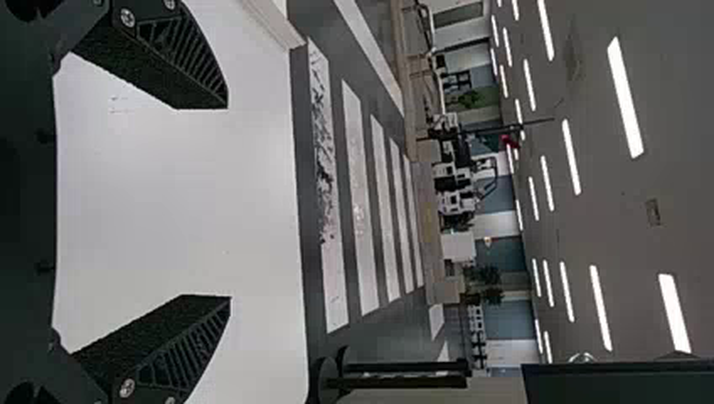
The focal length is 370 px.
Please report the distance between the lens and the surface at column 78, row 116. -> 33.8 cm
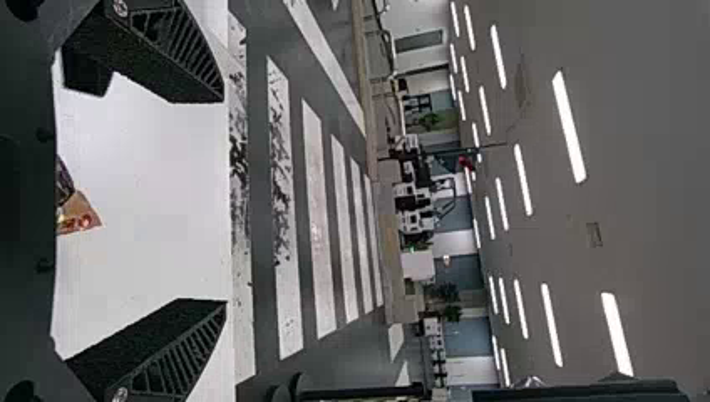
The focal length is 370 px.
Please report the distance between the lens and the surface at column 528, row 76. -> 528.8 cm
